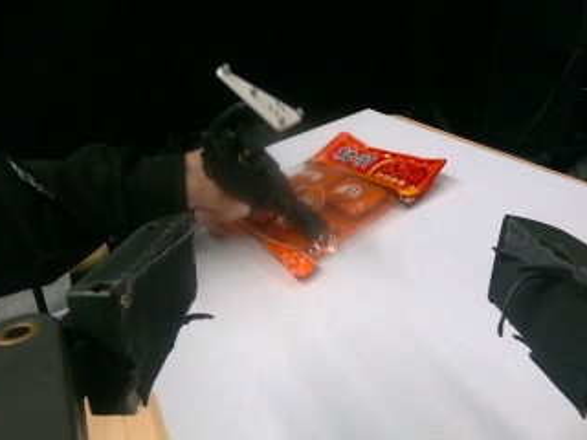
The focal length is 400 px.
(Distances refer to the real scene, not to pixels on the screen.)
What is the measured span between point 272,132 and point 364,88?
4.253 ft

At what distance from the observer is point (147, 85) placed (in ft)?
3.60

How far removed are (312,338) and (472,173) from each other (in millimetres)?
318

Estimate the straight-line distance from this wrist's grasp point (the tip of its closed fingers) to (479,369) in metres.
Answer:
0.24

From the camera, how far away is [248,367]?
32.0cm

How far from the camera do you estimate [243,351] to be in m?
0.34

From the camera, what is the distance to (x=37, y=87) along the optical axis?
3.175ft

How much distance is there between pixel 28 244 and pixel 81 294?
371mm

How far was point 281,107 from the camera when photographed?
35.7 cm

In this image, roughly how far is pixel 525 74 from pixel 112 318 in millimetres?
1605

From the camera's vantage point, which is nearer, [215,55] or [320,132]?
[320,132]

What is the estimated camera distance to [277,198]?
383mm

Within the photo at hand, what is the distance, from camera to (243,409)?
0.955 feet

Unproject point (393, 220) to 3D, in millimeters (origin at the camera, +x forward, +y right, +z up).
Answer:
(448, 113, -1)

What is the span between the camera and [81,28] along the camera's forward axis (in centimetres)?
96.9

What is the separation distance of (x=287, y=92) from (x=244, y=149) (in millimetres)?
1057

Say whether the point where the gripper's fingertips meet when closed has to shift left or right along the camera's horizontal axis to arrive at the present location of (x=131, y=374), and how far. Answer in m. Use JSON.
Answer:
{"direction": "left", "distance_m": 0.040}

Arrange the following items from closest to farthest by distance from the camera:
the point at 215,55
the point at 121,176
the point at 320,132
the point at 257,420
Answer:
the point at 257,420
the point at 121,176
the point at 320,132
the point at 215,55

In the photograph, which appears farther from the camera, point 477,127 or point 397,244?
point 477,127

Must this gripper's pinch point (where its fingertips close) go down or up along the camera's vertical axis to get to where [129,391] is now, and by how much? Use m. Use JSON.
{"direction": "down", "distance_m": 0.024}

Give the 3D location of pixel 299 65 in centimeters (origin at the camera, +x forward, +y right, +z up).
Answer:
(133.8, 2.3, 52.1)

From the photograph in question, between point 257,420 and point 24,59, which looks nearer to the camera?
point 257,420

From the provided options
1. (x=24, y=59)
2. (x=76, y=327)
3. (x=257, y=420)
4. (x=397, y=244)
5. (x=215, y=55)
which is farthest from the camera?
(x=215, y=55)

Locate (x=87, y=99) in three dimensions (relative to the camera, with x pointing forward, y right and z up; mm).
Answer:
(1034, -530, 309)

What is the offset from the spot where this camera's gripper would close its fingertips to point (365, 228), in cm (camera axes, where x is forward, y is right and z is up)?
(33.3, 7.0, -0.3)

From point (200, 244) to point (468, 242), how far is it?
29.4 centimetres

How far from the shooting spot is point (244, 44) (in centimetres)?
120.2
